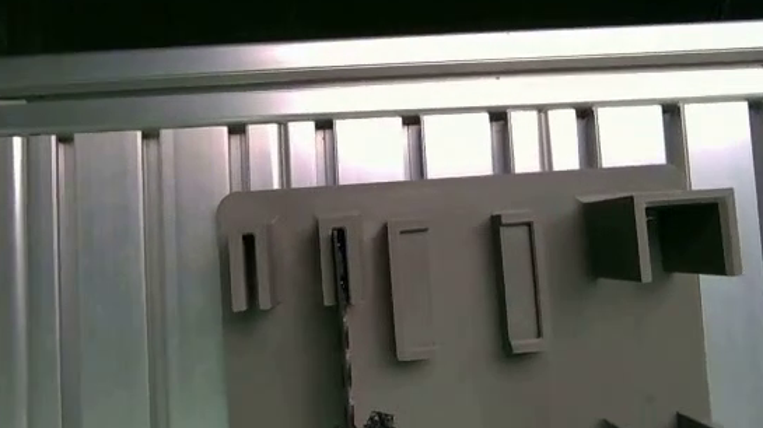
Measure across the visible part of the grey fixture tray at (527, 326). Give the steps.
True span ≈ 20.7 cm
Edge pixels: (228, 379), (703, 350)
Span in pixels = √((703 - 228)² + (379 - 350)²) = 476 px
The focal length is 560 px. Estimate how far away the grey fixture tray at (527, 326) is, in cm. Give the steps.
Distance = focal length × true span / span in pixels = 560 × 20.7 / 476 = 24.4 cm
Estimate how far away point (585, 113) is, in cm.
25.3
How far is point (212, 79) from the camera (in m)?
0.253
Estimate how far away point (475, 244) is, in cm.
24.1
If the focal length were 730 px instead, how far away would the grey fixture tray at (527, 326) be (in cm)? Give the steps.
Distance = focal length × true span / span in pixels = 730 × 20.7 / 476 = 31.7 cm
